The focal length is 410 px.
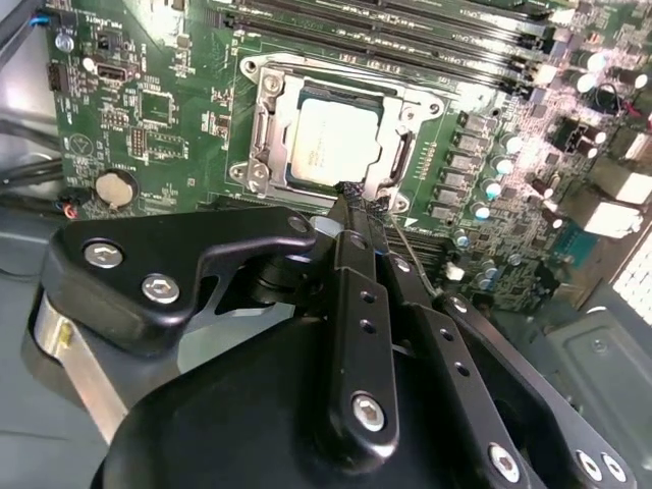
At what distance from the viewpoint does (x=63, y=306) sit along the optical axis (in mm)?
70

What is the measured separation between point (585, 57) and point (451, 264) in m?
0.122

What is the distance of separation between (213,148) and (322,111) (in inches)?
2.47

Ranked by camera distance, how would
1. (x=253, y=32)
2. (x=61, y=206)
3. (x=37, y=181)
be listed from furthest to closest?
(x=37, y=181) → (x=61, y=206) → (x=253, y=32)

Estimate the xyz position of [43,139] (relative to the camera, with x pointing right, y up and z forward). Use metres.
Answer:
(-0.161, 0.059, 0.230)

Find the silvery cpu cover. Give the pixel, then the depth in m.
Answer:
(266, 122), 0.203 m

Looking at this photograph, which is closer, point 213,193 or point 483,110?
point 483,110

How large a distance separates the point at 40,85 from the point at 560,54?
0.259 metres

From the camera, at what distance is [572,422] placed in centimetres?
8.6

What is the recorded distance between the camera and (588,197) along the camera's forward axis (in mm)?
212

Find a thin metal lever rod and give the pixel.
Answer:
[419, 265]

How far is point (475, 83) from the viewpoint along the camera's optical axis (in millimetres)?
197

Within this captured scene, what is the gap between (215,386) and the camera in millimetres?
63

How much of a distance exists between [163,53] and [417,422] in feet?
0.641

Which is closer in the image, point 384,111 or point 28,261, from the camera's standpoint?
point 384,111

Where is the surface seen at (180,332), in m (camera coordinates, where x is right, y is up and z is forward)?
(-0.026, -0.016, 0.073)

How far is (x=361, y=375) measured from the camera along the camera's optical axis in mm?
69

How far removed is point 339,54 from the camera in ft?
0.624

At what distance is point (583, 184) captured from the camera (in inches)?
8.78
